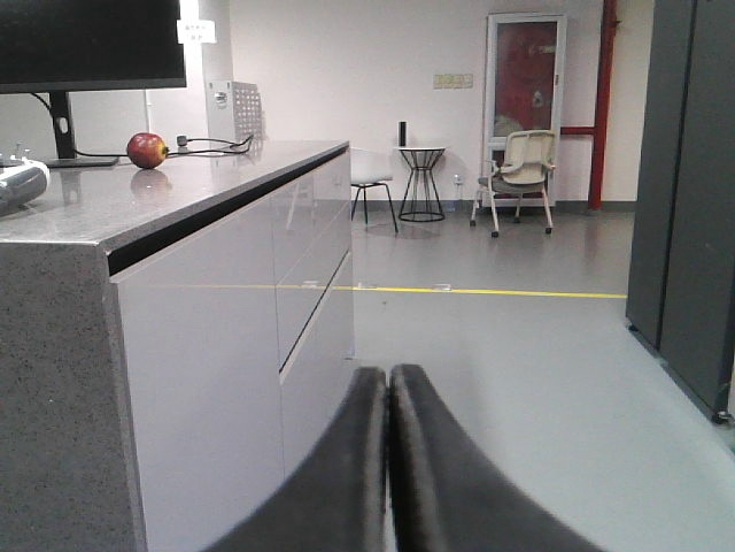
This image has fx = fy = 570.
The camera sees the red apple seen at (x=146, y=150) at a depth of 3.9 feet.
The camera depth at the spot at pixel (x=340, y=320) is 6.9 feet.
The distance between the camera and the spot at pixel (x=86, y=163) comes out to 4.2 feet.
The photo places the spot at pixel (x=582, y=291) at a depth of 11.0 feet.
From the lens, the spot at pixel (x=69, y=29) is about 4.1 feet away.
The camera sees the spot at pixel (x=459, y=306) at a depth of 10.4 feet.
The real-world distance between the spot at pixel (x=69, y=29) and the red apple seen at (x=146, y=150) is approximately 1.1 feet.
Between the spot at pixel (x=451, y=326) and the spot at pixel (x=98, y=278), the object deeper in the scene is the spot at pixel (x=451, y=326).
